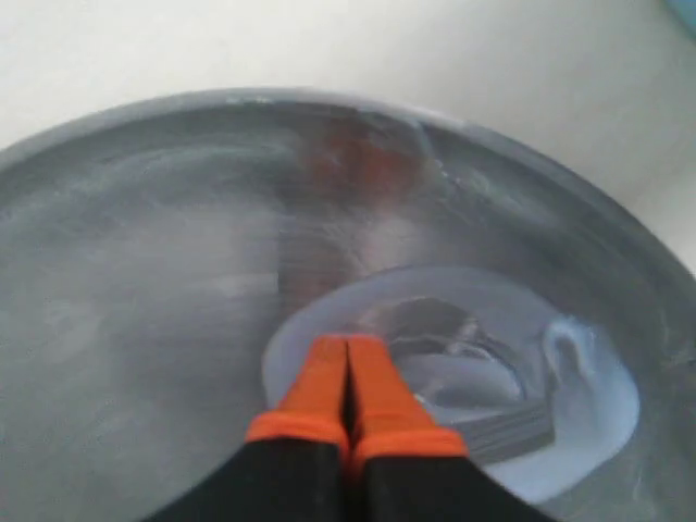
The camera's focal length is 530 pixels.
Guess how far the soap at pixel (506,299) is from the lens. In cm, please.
Somewhere near 13 cm.

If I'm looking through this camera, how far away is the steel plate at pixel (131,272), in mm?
126 mm.

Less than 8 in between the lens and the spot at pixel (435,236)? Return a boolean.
True

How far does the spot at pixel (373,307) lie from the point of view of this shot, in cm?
Maybe 13 cm.

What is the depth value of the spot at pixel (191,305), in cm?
It's about 13 cm away.

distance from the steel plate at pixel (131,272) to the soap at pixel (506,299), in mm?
I'd say 90 mm.

